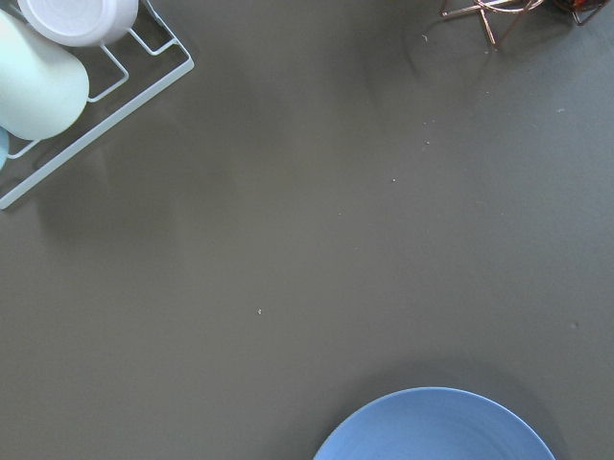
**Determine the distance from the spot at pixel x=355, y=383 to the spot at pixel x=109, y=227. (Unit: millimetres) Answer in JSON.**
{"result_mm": 262}

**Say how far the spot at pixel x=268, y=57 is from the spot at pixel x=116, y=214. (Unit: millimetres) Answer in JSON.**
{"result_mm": 206}

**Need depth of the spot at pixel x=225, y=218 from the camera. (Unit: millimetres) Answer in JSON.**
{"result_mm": 410}

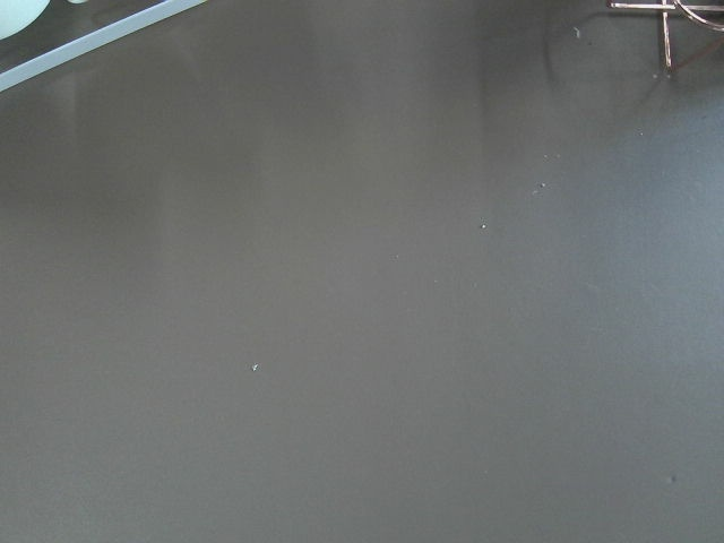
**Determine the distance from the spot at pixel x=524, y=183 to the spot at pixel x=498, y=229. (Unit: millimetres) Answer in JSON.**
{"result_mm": 35}

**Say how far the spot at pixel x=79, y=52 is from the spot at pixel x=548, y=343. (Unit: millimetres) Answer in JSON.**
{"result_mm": 352}

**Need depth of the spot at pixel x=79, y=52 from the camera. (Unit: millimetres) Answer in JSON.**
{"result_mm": 329}

